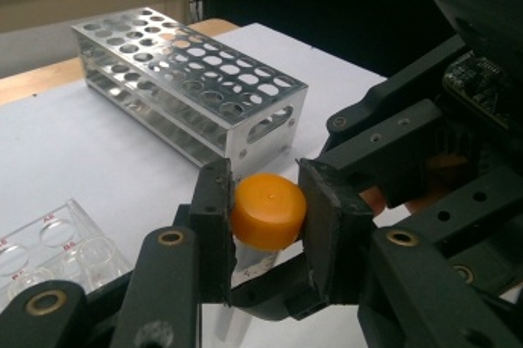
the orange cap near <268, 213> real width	2.0 cm.
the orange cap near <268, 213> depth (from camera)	9.1 cm.
